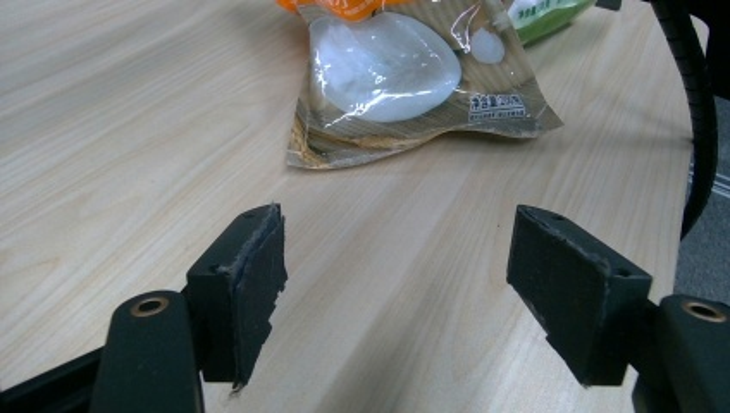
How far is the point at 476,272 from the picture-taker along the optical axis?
0.170m

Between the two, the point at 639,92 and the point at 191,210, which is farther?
the point at 639,92

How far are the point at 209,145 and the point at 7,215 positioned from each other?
0.097 m

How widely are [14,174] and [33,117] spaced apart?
46 millimetres

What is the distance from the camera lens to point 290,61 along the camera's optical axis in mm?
261

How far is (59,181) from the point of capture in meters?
0.191

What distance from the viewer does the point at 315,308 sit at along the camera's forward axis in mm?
157

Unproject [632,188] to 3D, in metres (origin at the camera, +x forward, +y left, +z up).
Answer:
(0.205, -0.148, 0.010)

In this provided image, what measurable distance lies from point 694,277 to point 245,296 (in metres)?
1.158

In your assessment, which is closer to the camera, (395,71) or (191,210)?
(191,210)

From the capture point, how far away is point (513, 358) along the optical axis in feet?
0.487

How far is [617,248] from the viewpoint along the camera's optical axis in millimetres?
181

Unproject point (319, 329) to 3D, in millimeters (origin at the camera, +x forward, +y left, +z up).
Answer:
(152, 19, -50)

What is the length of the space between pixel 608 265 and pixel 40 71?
32.8cm

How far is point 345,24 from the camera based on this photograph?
224 millimetres

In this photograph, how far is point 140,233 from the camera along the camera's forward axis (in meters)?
0.175

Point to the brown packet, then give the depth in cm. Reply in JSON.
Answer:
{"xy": [405, 78], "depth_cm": 20.3}

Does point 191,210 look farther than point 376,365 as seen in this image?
Yes
